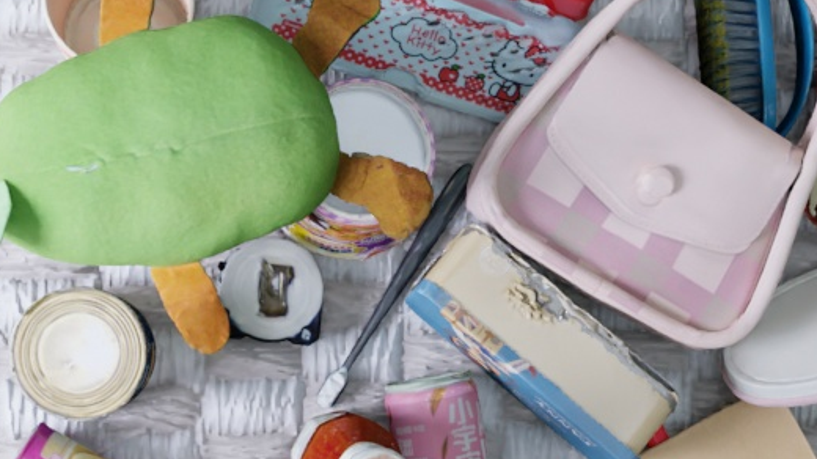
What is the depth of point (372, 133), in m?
0.815
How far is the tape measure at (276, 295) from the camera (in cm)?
88.6
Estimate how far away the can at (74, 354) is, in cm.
83.1
